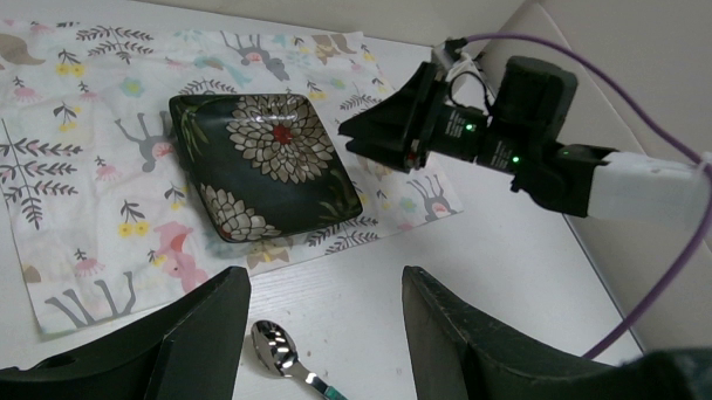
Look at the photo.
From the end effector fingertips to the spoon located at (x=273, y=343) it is 294 millimetres.
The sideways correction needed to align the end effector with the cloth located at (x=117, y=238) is 202 millimetres to the left.
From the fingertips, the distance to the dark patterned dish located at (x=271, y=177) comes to 404 millimetres.
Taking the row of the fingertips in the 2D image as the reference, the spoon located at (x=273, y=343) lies below it.
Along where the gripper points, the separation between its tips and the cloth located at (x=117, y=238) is 177 millimetres.
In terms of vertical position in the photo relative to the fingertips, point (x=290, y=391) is further down.
